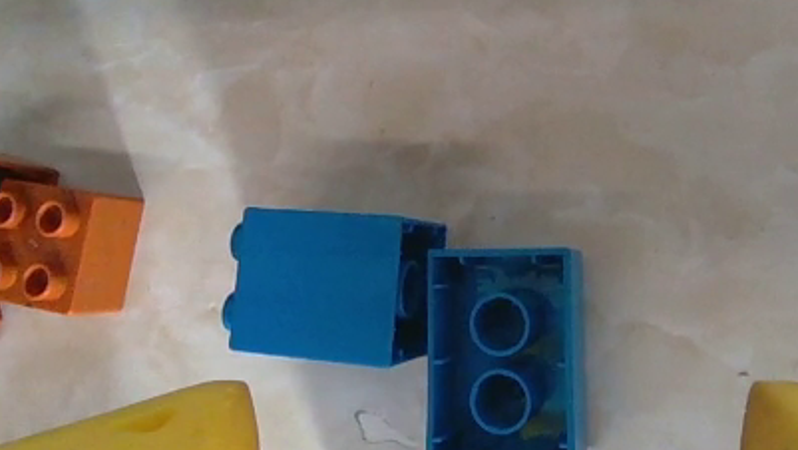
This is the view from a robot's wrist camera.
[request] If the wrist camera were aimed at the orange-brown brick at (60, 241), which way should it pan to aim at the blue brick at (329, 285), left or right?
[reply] right
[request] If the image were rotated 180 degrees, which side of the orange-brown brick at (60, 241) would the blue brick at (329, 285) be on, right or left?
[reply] left
